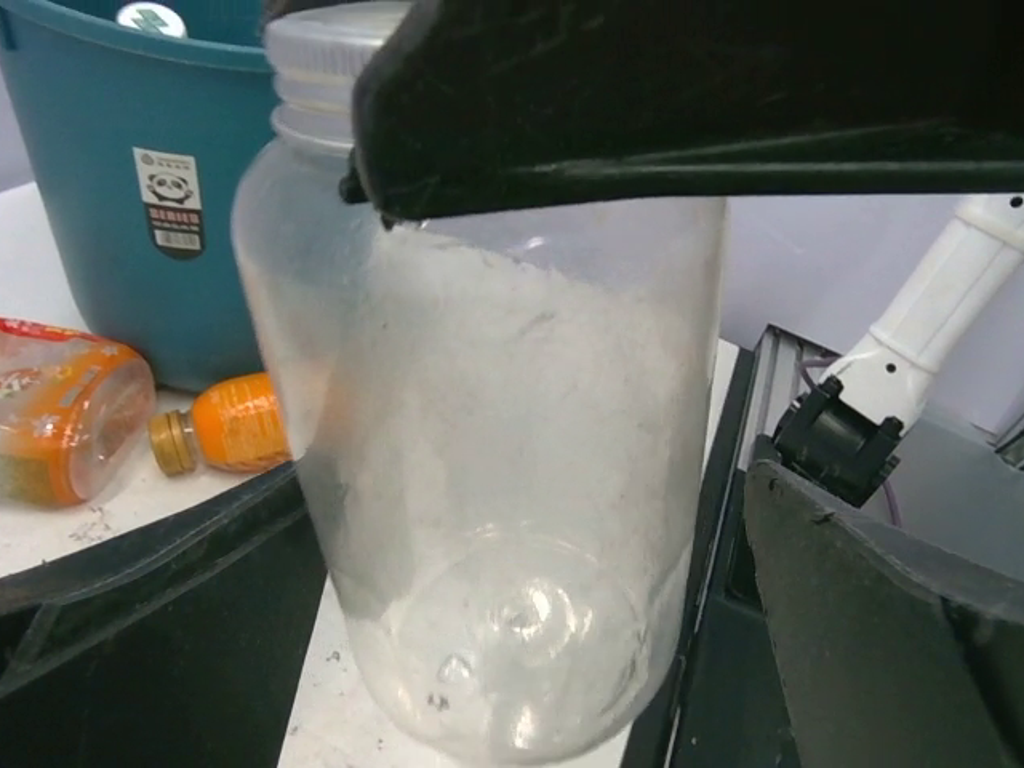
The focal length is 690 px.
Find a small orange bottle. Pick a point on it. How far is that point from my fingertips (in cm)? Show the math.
Where the fingertips would meet: at (537, 471), depth ≈ 14.9 cm
Small orange bottle: at (228, 431), depth ≈ 45.2 cm
Ahead = object depth - fingertip depth = 45.2 - 14.9 = 30.3 cm
Right of the fingertips ≈ -21.3 cm
Down from the fingertips ≈ 0.8 cm
Distance = sqrt(ahead^2 + right^2 + down^2) = sqrt(30.3^2 + (-21.3)^2 + 0.8^2) = 37.0 cm
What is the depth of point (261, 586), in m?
0.111
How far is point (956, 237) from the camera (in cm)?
43.0
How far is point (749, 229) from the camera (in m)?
0.762
